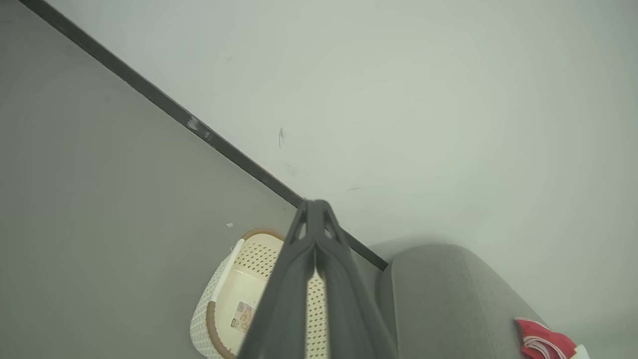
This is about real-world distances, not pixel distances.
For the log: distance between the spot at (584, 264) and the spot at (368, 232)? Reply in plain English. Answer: About 68.7 cm.
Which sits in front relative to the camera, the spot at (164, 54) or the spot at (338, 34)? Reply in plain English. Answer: Going with the spot at (338, 34).
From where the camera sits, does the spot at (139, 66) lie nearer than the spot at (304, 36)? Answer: Nope
